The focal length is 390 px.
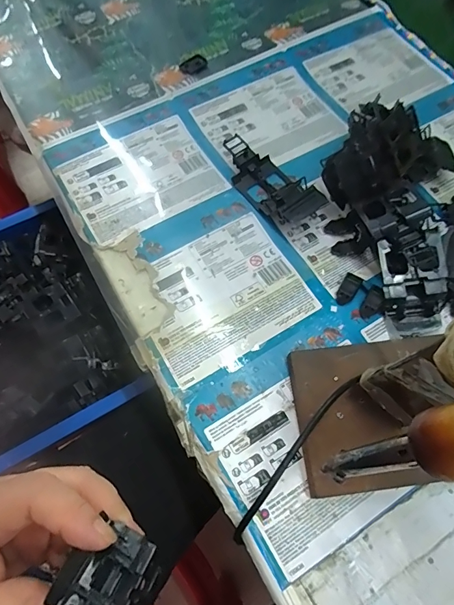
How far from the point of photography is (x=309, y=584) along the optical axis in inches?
9.73

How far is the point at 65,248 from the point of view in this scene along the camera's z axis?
18.79 inches

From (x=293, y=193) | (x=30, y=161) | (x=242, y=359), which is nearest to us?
(x=242, y=359)

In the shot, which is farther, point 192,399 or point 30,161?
point 30,161

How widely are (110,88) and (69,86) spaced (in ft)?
0.143

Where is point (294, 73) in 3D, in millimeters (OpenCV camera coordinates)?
(76, -259, 443)

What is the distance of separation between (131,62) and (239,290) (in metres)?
0.312

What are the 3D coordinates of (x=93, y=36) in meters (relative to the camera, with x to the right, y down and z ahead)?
(-0.158, -0.316, 0.465)

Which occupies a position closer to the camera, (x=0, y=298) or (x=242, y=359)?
(x=242, y=359)

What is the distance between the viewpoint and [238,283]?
0.333m

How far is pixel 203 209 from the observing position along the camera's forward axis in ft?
1.181

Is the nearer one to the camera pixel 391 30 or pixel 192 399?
pixel 192 399

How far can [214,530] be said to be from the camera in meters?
0.862

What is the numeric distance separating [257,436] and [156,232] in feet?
0.630

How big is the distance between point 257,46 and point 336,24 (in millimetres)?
111

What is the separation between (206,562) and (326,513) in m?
0.718

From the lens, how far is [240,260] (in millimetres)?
343

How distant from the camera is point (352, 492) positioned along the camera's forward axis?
0.858ft

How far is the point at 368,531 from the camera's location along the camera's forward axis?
0.853 feet

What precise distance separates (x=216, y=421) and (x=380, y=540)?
13.2cm

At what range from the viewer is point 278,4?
499 millimetres

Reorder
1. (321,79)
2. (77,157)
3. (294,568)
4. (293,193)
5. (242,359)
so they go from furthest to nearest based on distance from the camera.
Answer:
(321,79) > (77,157) > (293,193) > (242,359) > (294,568)

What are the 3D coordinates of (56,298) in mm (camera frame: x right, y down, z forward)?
(-195, -4, 449)
